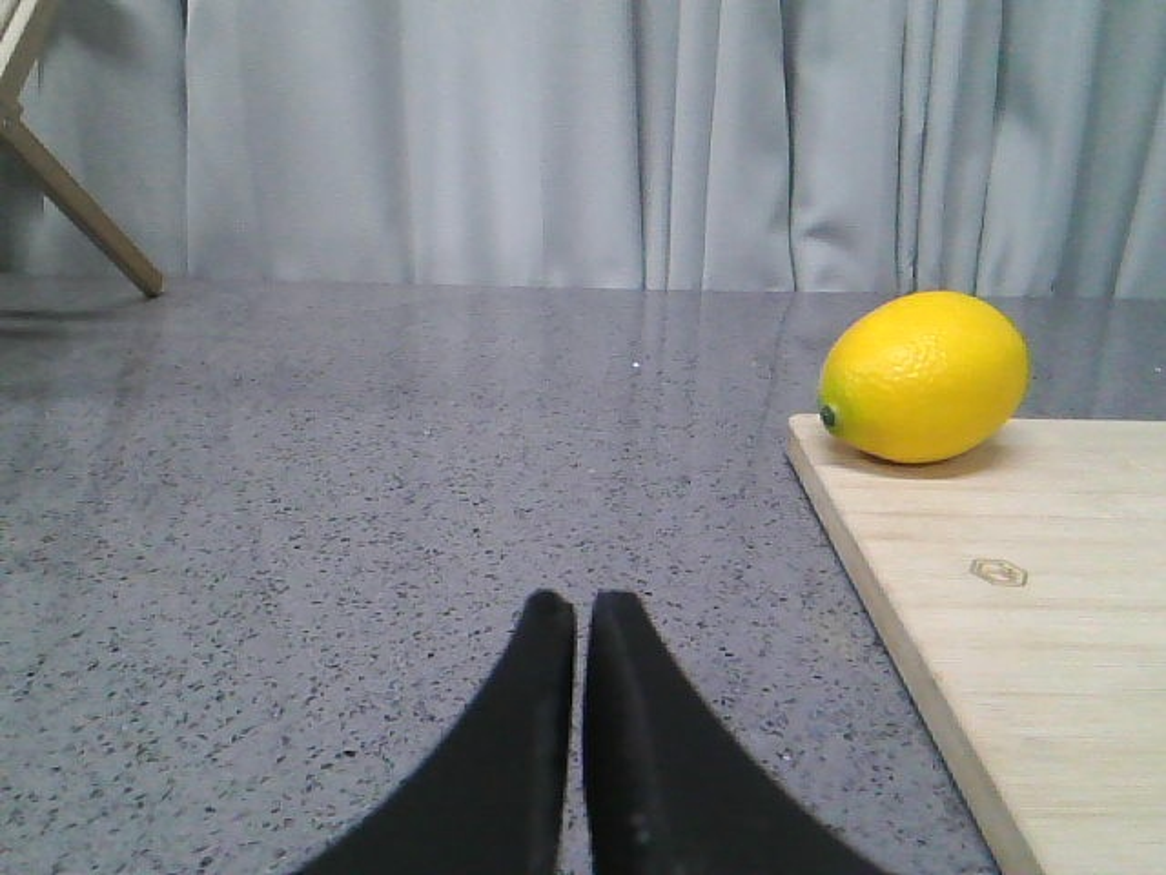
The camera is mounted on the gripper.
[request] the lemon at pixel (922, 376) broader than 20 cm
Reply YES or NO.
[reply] NO
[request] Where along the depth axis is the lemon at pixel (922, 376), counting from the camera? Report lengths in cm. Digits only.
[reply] 33.7
